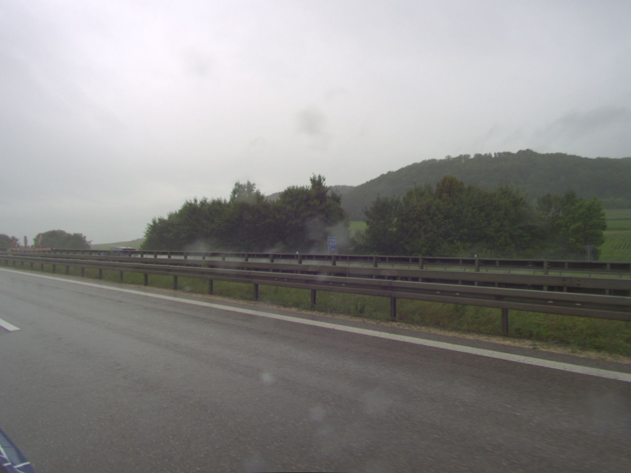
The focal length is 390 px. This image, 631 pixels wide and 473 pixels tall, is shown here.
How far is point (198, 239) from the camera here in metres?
66.8

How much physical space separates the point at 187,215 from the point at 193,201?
3.78 m

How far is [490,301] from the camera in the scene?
20.4ft

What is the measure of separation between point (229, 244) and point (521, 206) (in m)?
43.5

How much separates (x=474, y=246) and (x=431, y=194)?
972cm

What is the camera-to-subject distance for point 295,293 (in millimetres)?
10160

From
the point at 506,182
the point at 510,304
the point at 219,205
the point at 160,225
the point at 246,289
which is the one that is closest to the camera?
the point at 510,304

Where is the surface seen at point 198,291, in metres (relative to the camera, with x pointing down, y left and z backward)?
(1.64, 3.60, -11.96)

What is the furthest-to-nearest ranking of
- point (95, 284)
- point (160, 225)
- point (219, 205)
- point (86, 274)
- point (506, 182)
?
1. point (160, 225)
2. point (219, 205)
3. point (506, 182)
4. point (86, 274)
5. point (95, 284)

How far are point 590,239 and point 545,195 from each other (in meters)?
8.05

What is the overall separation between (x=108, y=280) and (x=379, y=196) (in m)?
42.3

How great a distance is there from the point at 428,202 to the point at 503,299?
49382 millimetres

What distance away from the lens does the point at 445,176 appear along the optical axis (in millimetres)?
57263

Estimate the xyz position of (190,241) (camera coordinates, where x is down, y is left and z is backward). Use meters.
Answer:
(0.81, 21.93, -67.91)

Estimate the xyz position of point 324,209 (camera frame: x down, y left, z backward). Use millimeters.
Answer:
(-3838, -1199, -56452)

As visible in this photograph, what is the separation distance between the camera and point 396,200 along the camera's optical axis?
54022 mm

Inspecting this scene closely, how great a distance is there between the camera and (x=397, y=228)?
5523 cm

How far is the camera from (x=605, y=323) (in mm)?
6429

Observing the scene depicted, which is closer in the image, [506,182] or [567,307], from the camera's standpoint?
[567,307]

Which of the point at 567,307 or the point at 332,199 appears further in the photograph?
the point at 332,199

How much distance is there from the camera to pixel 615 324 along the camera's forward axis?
625 cm

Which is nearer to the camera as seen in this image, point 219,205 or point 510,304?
point 510,304

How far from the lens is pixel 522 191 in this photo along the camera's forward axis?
55.9 metres
